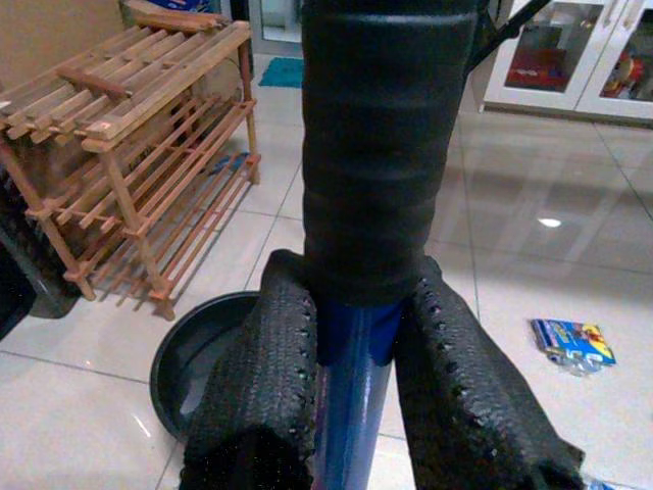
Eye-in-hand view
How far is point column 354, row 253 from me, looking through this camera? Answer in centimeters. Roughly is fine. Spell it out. seven centimetres
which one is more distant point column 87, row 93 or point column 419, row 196 point column 87, row 93
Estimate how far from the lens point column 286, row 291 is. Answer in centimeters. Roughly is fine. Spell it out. seven centimetres
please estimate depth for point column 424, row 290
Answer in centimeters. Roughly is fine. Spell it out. eight centimetres
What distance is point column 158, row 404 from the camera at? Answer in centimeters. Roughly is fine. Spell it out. fifty-five centimetres
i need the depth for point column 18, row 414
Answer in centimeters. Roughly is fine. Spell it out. seventy-eight centimetres
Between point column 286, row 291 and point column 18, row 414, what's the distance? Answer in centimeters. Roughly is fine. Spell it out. ninety-six centimetres
